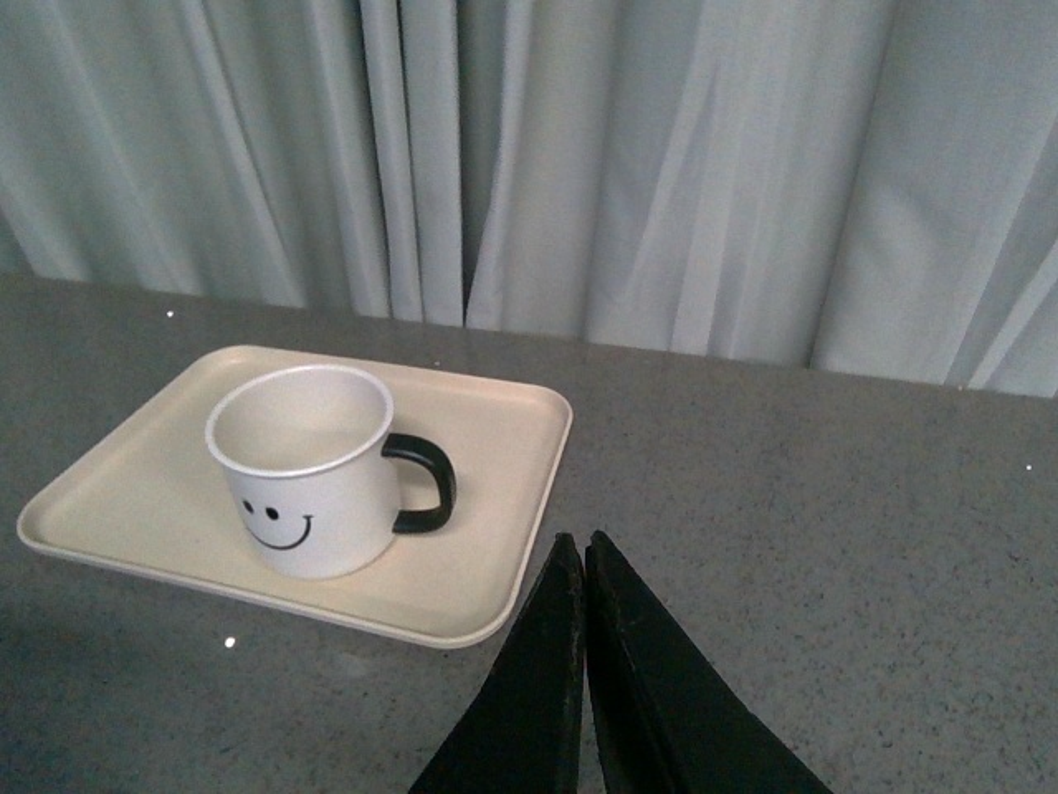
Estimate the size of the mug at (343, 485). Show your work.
True size ~ 11.6 cm
Opposite edges: (285, 370), (378, 555)
Apparent size = sqrt((378 - 285)**2 + (555 - 370)**2) = 207 px
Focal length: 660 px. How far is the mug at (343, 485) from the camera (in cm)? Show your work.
Depth = focal length * true size / apparent size = 660 * 11.6 / 207 = 37.0 cm
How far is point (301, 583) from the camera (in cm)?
36.0
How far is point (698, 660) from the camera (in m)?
0.07
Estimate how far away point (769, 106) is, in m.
0.43
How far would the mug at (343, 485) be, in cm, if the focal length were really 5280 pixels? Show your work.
Depth = focal length * true size / apparent size = 5280 * 11.6 / 207 = 295.9 cm
